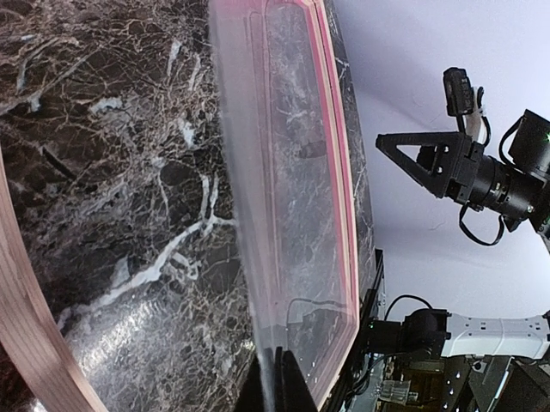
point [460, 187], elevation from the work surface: 14.1 cm
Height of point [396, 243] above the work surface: 3.6 cm
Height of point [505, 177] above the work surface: 20.1 cm
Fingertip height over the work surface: 6.0 cm
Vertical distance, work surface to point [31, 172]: 0.0 cm
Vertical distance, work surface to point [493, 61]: 25.7 cm
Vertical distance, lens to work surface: 10.7 cm
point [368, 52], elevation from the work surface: 2.8 cm
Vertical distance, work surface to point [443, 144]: 12.5 cm
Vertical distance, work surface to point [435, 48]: 15.0 cm
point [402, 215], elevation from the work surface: 5.2 cm
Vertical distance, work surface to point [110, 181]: 0.0 cm
